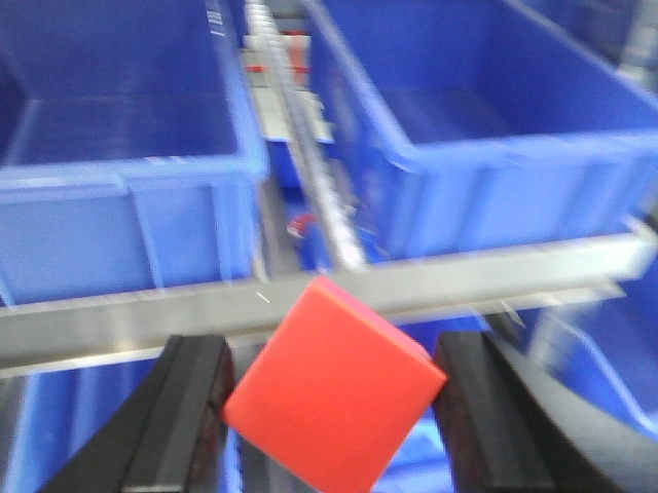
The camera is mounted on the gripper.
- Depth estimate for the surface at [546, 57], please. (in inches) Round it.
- Close to 31 inches.
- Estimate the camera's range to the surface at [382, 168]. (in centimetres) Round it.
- Depth: 58 centimetres.
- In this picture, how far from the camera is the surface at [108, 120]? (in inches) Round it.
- Estimated at 33 inches.
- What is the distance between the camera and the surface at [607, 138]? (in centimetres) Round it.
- Roughly 55 centimetres from the viewpoint.
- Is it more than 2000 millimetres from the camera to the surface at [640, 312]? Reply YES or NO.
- NO
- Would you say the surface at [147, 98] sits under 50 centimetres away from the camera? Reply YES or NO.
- NO
